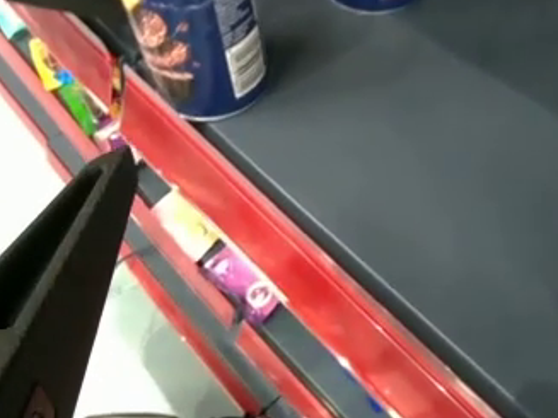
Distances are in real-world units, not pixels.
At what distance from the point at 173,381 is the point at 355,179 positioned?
0.972 metres

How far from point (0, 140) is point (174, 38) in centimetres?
141.8

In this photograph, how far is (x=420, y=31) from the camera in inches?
12.50

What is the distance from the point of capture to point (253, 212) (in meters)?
0.279

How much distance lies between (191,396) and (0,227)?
65.3 cm

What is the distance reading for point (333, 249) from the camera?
0.252 m

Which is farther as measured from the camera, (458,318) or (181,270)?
(181,270)

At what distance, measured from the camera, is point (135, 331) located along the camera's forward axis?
1199 mm

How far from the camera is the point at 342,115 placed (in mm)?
290

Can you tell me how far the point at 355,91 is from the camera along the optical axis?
298 mm

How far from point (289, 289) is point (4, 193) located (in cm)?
134.1

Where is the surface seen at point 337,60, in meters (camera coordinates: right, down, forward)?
(0.033, -0.084, 0.312)

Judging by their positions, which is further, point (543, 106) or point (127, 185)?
point (543, 106)

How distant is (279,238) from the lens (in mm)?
270

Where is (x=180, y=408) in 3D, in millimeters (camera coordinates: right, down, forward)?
(-192, 389, 1110)

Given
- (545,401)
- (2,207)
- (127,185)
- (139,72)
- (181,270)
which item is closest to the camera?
(127,185)

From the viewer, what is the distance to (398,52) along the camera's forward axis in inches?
12.21

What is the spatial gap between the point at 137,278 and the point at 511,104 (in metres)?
1.041

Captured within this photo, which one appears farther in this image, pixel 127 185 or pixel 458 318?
pixel 458 318

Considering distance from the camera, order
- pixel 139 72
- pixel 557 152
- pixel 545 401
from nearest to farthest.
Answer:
pixel 545 401, pixel 557 152, pixel 139 72

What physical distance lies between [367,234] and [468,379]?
0.239ft

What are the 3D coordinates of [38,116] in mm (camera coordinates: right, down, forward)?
(-613, -235, 1440)

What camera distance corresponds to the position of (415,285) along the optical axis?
234mm
